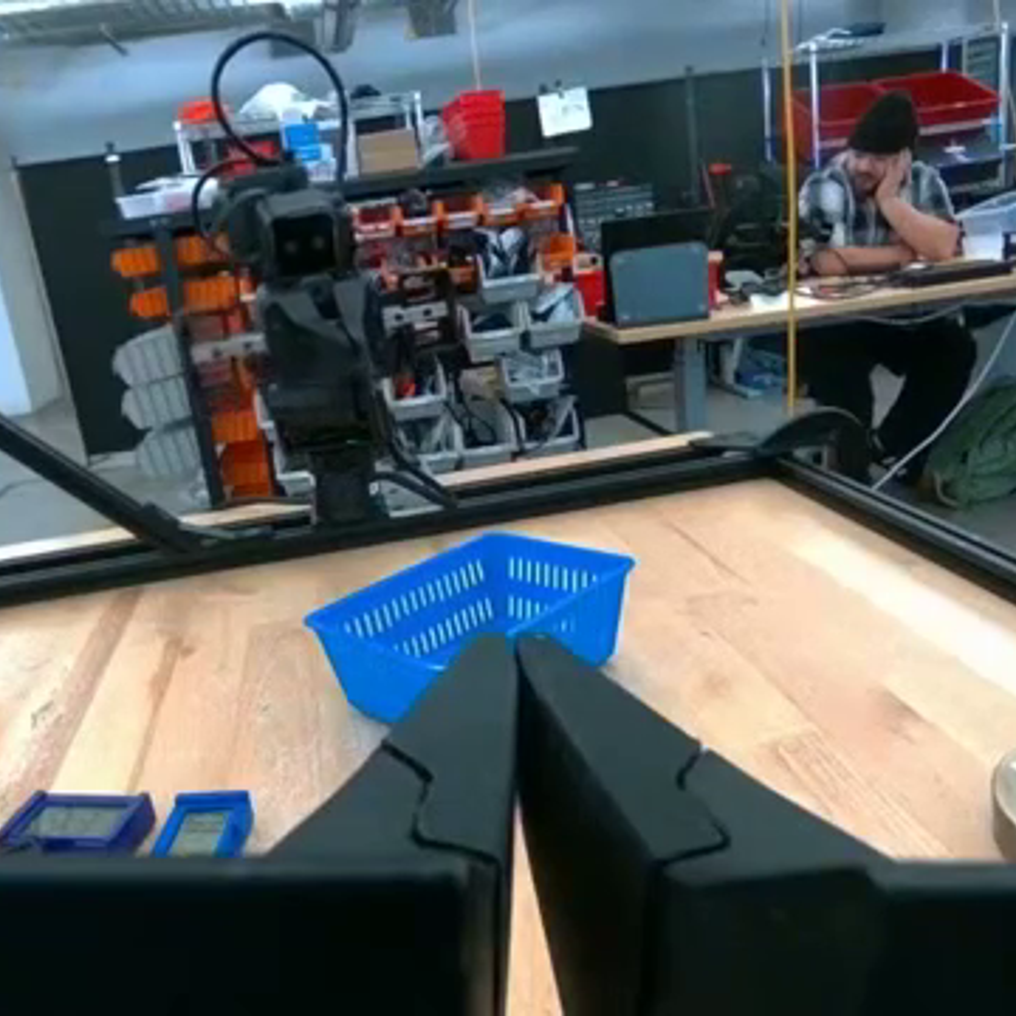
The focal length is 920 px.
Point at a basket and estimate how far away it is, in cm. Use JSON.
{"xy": [512, 582], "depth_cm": 56.2}
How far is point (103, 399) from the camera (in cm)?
363.1
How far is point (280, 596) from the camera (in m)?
0.674
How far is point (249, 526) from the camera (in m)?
0.794
